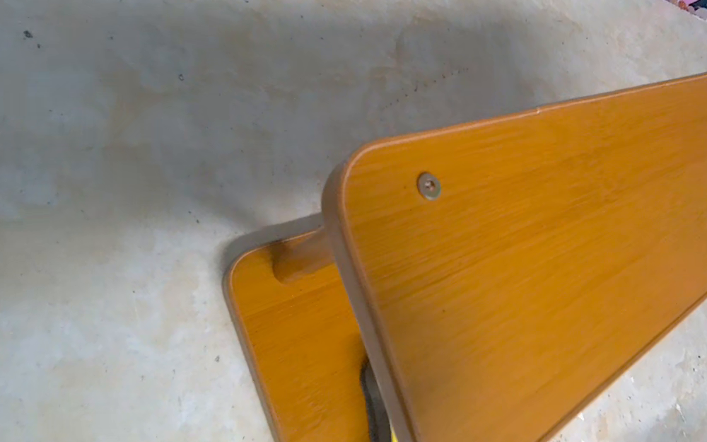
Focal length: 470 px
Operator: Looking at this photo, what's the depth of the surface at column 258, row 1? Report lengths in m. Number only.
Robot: 0.306
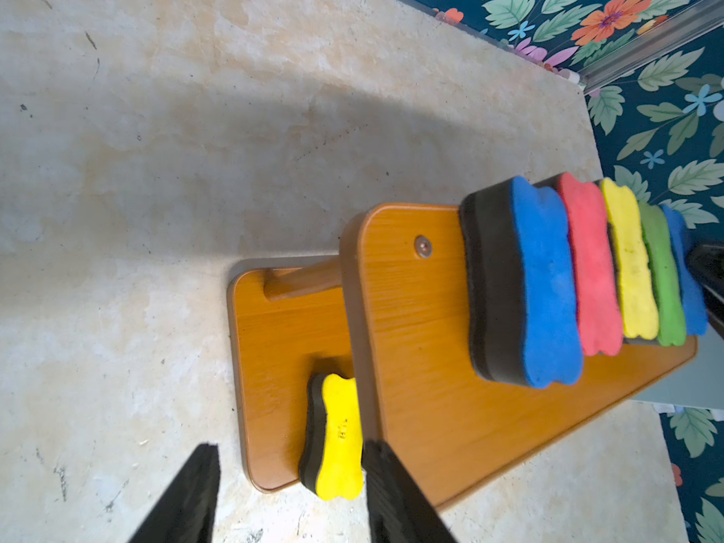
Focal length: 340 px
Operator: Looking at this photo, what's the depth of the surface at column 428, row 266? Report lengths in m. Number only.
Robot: 0.132
